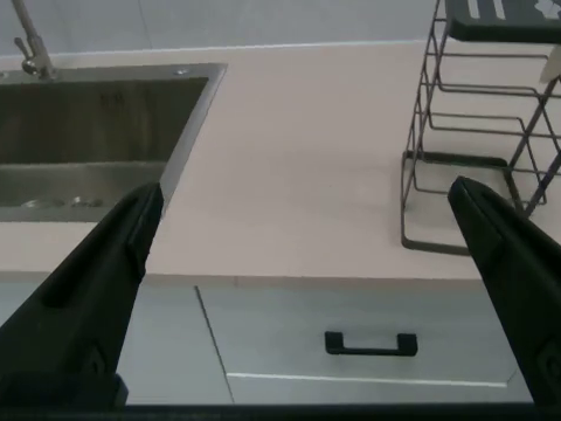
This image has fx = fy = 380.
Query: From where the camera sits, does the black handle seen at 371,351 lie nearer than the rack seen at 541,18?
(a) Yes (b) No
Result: b
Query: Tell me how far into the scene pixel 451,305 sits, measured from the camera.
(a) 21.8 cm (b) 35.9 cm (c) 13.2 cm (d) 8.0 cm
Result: b
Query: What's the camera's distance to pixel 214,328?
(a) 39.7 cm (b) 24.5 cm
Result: a
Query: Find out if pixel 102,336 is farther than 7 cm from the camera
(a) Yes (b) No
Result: a
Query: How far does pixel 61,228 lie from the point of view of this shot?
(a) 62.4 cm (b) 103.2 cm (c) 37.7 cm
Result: c
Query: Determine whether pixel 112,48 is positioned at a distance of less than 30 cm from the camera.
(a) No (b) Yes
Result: a
